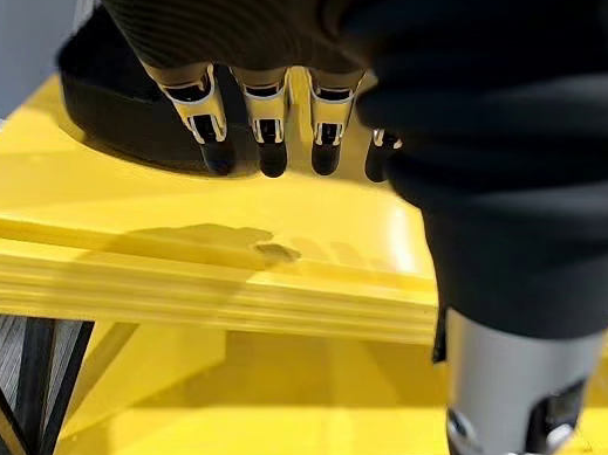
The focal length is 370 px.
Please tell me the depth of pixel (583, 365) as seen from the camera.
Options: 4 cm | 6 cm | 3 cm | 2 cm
6 cm
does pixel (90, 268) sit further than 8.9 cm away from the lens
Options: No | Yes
Yes
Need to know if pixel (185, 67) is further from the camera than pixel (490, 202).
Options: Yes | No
Yes
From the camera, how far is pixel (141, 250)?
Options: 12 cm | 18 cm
18 cm
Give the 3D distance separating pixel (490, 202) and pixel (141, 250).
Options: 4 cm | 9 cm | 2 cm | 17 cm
17 cm
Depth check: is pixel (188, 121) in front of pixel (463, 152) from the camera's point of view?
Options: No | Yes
No
